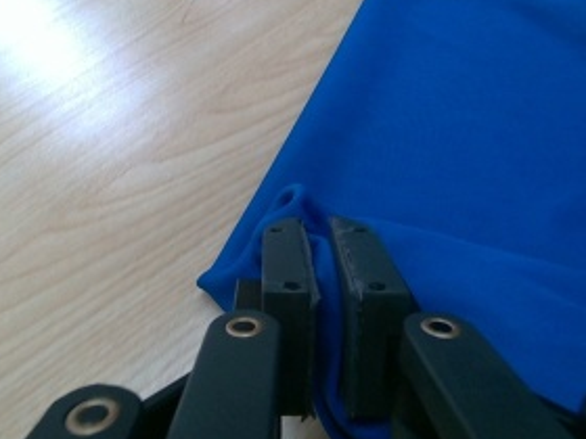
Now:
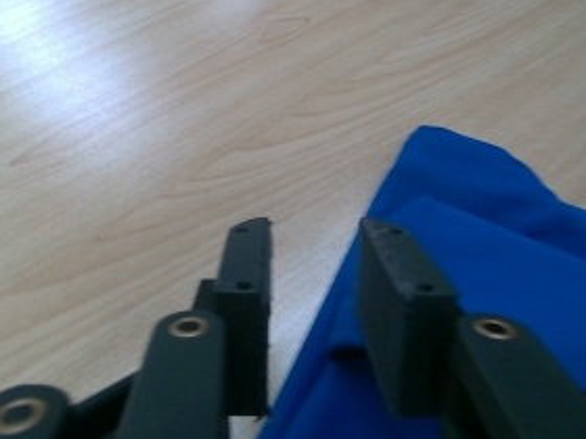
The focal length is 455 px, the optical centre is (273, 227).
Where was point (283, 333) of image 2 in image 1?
hidden
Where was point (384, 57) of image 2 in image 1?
[323, 28]
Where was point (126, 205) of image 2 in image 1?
[10, 244]
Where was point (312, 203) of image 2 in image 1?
[225, 224]
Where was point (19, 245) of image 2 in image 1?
out of view
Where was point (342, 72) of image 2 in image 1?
[272, 52]
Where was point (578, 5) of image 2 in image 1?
out of view
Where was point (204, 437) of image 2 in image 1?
on the gripper
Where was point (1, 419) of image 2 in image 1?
on the gripper
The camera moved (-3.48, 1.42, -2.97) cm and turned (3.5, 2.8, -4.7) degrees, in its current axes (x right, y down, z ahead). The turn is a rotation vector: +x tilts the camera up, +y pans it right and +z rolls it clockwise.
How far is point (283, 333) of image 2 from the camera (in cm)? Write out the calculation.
Same point in image 1: hidden, so can't triangulate
Estimated depth ≈ 13.5 cm
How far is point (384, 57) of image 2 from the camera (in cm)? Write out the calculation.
Same point in image 1: (323, 28)
Lens distortion: small
Without the rotation = (323, 28) rotated by (-3.5, -2.8, 4.7) degrees = (314, 65)
Shift in x = 314 − 384 = -70 px
Pixels from centre = 314 − 273 = 41 px
Depth = (focal length × move right − pixels from centre × move ahead) ÷ shift = (455 × (-3.48) − 41 × (-2.97)) ÷ (-70) = (-1583.4 − (-121.77)) ÷ (-70) = -1461.63 ÷ (-70) = 20.9 cm
